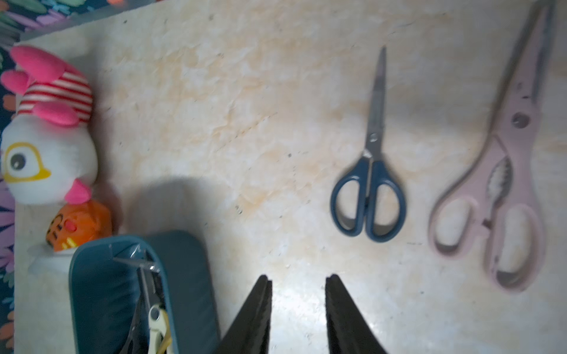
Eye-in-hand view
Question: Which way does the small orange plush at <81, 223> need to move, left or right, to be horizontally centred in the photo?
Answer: Right

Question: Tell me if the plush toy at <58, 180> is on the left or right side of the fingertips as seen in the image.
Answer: Left

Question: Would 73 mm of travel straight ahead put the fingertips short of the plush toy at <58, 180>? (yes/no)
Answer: Yes

